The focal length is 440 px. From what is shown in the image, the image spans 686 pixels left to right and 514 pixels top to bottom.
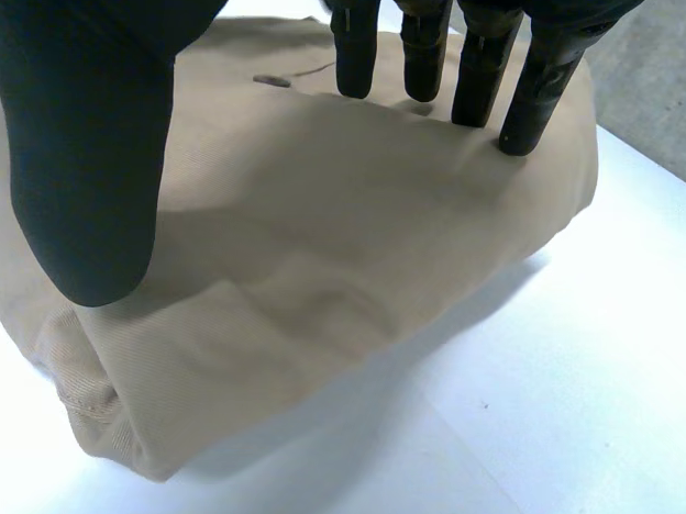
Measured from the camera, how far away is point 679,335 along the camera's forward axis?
27.7 cm

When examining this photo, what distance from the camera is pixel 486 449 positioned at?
0.601ft

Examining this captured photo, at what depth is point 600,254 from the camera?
1.022 feet

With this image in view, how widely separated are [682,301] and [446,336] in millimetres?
213

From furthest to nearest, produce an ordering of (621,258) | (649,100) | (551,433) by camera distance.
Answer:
1. (649,100)
2. (621,258)
3. (551,433)

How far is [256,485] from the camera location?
15.2 centimetres

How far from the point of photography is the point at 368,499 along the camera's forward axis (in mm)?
157

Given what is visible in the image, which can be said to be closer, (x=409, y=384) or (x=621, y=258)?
(x=409, y=384)

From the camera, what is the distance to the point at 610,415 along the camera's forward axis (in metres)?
0.213

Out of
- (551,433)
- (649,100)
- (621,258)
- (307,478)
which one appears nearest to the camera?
(307,478)

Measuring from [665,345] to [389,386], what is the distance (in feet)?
0.628

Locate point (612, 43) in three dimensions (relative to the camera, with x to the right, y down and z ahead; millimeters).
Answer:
(345, -274, 550)

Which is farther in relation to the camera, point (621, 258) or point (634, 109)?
point (634, 109)

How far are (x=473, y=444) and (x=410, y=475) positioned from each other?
34 mm

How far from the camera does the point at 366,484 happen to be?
160mm

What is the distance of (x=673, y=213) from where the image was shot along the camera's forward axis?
0.437 metres

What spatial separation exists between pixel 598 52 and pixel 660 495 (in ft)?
1.844

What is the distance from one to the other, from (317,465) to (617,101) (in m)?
0.614

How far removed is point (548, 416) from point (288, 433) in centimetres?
12.2

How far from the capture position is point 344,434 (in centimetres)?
16.9

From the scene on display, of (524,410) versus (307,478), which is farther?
(524,410)

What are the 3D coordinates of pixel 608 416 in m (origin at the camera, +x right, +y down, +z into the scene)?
(0.130, 0.078, 0.212)

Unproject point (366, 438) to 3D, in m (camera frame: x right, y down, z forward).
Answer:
(0.009, 0.071, 0.171)
